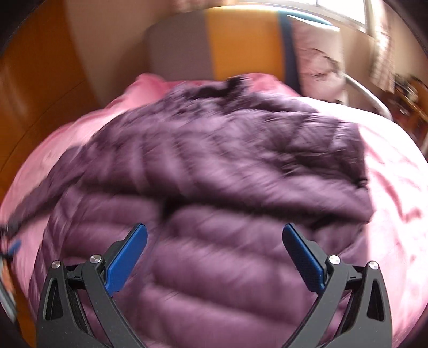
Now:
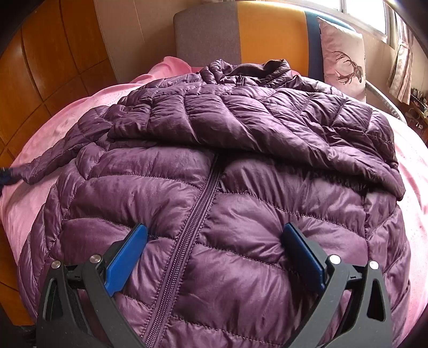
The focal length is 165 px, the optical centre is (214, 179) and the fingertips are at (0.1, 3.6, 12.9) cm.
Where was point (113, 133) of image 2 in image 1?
[85, 180]
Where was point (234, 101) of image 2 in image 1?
[183, 143]
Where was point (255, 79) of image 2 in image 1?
[217, 100]
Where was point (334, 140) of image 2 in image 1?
[287, 170]
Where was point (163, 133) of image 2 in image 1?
[122, 184]
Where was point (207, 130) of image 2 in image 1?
[156, 181]
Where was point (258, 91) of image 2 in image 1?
[211, 123]
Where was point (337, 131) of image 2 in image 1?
[294, 157]
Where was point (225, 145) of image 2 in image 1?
[172, 194]
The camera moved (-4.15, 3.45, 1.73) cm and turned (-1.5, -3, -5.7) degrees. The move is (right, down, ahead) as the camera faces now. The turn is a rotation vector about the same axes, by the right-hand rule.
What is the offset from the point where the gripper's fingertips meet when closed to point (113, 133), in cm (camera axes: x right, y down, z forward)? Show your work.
Match in image 1: (85, 180)
Lens distortion: too large to triangulate
Depth by eye: about 16.8 cm
Right of the camera: about -12.3 cm
Down from the camera: about -5.7 cm
Offset = (right, down, depth) - fingertips = (-12.3, -5.7, 16.8) - (0.1, 3.6, 12.9) = (-12.4, -9.3, 3.9) cm
If I closed now, would that point be between the fingertips? no
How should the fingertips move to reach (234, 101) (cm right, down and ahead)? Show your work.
Match in image 1: (183, 143)
Lens distortion: too large to triangulate
Depth by eye: about 15.9 cm
Right of the camera: about 2.2 cm
Down from the camera: about -8.2 cm
Offset = (right, down, depth) - fingertips = (2.2, -8.2, 15.9) - (0.1, 3.6, 12.9) = (2.1, -11.8, 3.0) cm
If I closed now, would that point be between the fingertips? no
